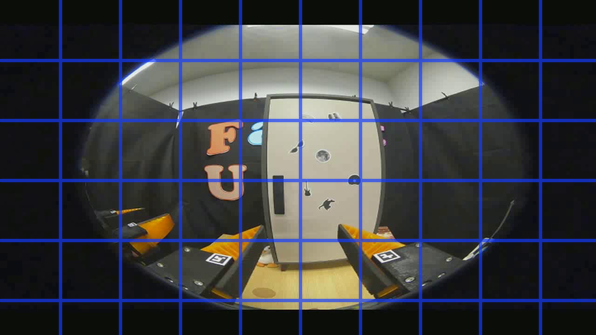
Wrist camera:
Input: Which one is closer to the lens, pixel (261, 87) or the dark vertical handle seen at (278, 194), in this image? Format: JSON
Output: {"result": "dark vertical handle seen at (278, 194)"}
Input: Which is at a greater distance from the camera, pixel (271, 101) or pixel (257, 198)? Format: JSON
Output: {"result": "pixel (257, 198)"}
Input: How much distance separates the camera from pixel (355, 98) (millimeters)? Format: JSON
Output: {"result_mm": 501}
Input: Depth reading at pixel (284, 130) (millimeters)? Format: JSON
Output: {"result_mm": 477}
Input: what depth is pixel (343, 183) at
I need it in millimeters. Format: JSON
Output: {"result_mm": 471}
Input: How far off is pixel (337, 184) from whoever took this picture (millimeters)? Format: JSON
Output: {"result_mm": 471}
